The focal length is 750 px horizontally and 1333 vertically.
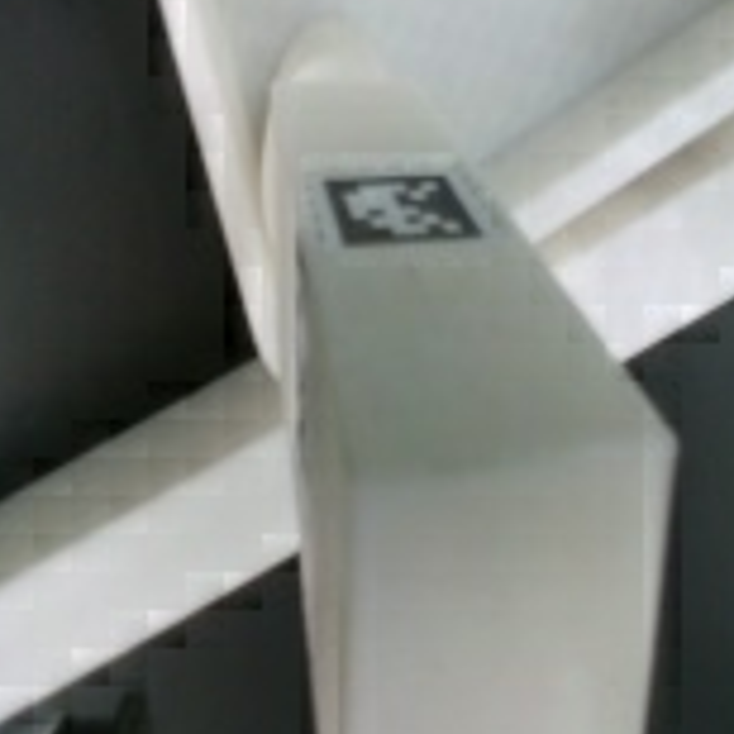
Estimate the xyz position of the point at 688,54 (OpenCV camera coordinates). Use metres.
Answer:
(0.085, -0.047, 0.195)

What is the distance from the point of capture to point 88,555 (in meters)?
0.192

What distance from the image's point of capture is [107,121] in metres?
0.199

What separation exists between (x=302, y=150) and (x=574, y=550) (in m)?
0.062

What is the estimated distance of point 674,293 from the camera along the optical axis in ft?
0.617

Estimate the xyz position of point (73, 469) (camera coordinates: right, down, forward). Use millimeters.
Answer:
(-81, 16, 216)

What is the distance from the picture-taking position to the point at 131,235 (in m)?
0.206

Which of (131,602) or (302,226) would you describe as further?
(131,602)

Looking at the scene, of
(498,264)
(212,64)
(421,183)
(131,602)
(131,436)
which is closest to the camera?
(498,264)

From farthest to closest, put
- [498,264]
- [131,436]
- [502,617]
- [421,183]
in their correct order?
[131,436] → [421,183] → [498,264] → [502,617]

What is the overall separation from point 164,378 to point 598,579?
6.43 inches

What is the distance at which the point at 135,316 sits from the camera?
21.1 centimetres

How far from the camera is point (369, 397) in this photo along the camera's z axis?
77 millimetres

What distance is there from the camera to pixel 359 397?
0.254 feet

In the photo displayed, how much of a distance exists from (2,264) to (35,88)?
0.029m

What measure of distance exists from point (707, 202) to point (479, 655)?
138mm

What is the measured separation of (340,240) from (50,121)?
0.402ft

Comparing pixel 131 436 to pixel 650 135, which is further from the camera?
pixel 131 436

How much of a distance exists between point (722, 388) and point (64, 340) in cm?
19.4

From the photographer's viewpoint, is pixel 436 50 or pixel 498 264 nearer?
pixel 498 264

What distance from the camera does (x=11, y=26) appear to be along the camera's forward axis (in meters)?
0.192

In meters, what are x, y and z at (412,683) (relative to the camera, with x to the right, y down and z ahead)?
(0.004, 0.017, 0.073)

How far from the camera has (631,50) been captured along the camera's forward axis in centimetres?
20.0
